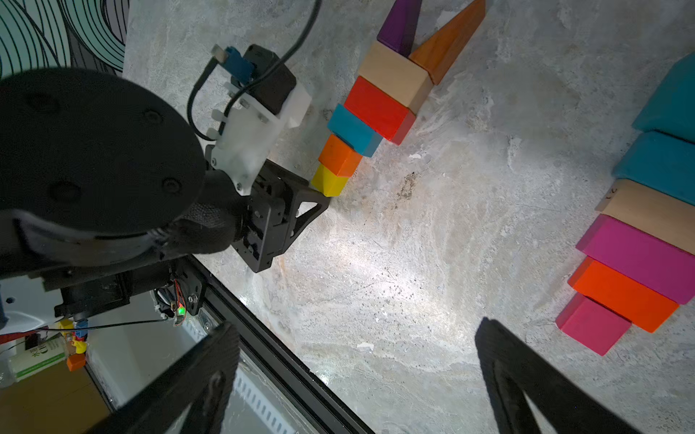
distance camera to the spot at pixel <116, 131> (millimeters) = 100
larger camera distance the spot at pixel <590, 112> or the purple wedge at <398, 23> = purple wedge at <398, 23>
farthest of the spot at pixel <219, 211> and the spot at pixel <361, 253> = spot at pixel <361, 253>
the brown wedge at <447, 37> distance from lens (millimeters) = 198
